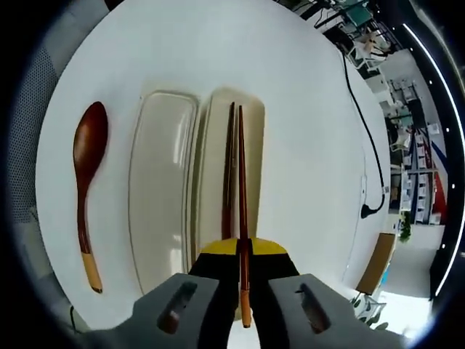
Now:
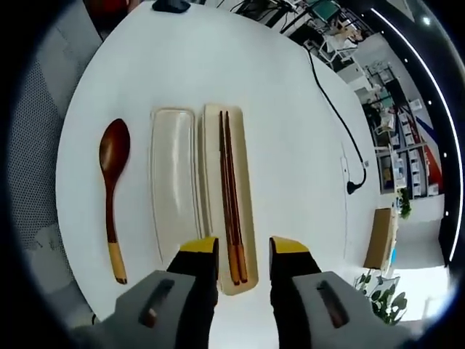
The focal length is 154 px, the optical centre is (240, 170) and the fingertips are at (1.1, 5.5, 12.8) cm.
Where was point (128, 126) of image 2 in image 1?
[108, 111]
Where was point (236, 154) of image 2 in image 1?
[248, 159]
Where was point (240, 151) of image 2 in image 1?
[253, 156]
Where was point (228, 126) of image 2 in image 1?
[241, 123]
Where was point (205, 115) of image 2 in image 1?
[211, 103]
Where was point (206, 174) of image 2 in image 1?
[201, 179]
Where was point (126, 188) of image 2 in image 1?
[102, 188]
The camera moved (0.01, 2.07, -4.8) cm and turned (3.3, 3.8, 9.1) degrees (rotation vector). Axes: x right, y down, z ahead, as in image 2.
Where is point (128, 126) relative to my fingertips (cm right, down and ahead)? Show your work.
Same point in image 1: (108, 111)
Lens distortion: too large to triangulate
Estimated depth: about 14.1 cm
Right of the camera: about -13.2 cm
Down from the camera: about -5.2 cm
From the fingertips = (right, down, depth) - fingertips = (-13.2, -5.2, 14.1) - (1.1, 5.5, 12.8) = (-14.3, -10.7, 1.3) cm
Between the fingers? no
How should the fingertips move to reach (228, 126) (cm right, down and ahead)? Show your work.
Same point in image 1: (241, 123)
Lens distortion: small
Without the rotation = (241, 123) rotated by (-3.3, -3.8, -9.1) degrees = (224, 134)
Shift in y = 134 - 126 = 8 px, too small to triangulate
Estimated depth: about 19.1 cm
Right of the camera: about -1.5 cm
Down from the camera: about -5.7 cm
From the fingertips = (right, down, depth) - fingertips = (-1.5, -5.7, 19.1) - (1.1, 5.5, 12.8) = (-2.6, -11.2, 6.3) cm
Between the fingers? no
